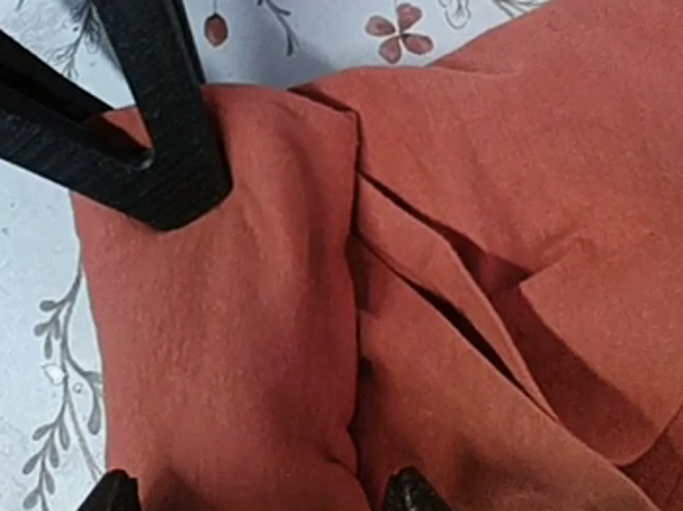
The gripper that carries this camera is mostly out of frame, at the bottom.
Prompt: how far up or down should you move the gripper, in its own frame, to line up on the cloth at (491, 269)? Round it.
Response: Move 2 centimeters up.

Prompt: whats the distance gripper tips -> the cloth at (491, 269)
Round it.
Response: Looks like 6 centimeters.

